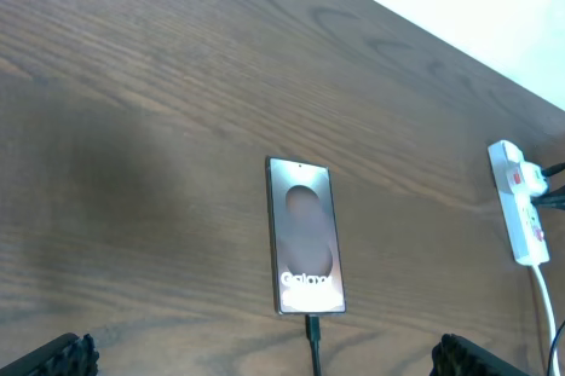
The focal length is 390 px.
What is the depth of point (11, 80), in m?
0.313
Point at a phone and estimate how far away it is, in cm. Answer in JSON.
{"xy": [300, 201], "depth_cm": 41.2}
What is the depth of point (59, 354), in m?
0.083
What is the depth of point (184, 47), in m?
0.409
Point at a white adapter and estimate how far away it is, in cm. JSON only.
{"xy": [520, 180], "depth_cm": 58.7}
